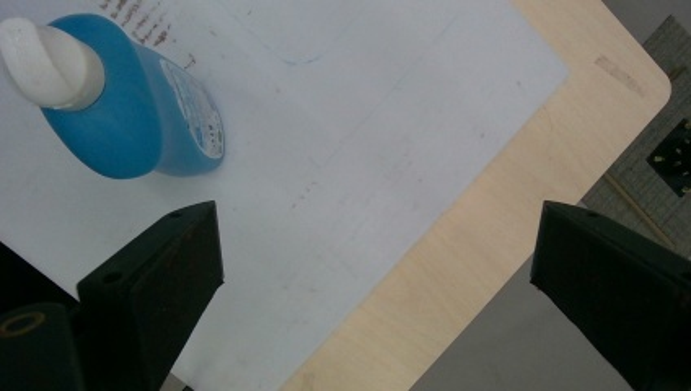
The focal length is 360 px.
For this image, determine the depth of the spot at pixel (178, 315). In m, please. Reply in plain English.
In this image, the depth of the spot at pixel (178, 315) is roughly 0.074 m.

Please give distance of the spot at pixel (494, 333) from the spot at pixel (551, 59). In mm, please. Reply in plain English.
Measured point to point, the spot at pixel (494, 333) and the spot at pixel (551, 59) are 1019 mm apart.

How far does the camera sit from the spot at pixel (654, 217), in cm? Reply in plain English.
Looking through the camera, the spot at pixel (654, 217) is about 116.8 cm away.

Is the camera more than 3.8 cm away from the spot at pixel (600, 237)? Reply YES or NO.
YES

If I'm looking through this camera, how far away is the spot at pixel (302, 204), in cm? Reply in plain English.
In this image, the depth of the spot at pixel (302, 204) is roughly 35.0 cm.

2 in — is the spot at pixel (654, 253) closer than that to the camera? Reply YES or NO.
NO

